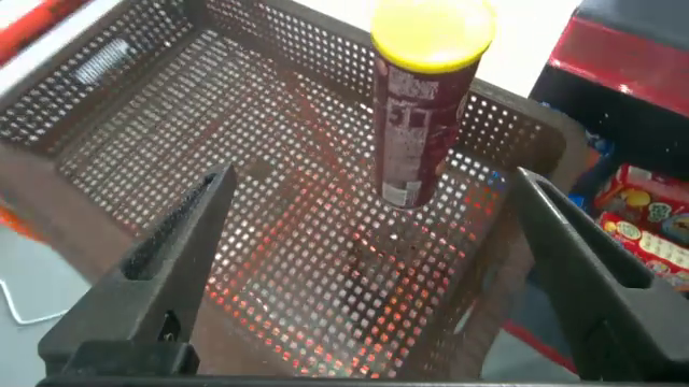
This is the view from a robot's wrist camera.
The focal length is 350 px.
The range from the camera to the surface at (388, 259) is 36.0 centimeters.
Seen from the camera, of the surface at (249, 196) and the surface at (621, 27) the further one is the surface at (249, 196).
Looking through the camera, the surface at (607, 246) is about 9.1 centimeters away.
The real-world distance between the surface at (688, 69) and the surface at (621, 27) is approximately 5.8 centimeters.
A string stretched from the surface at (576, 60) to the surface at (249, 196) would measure 34.7 centimeters.
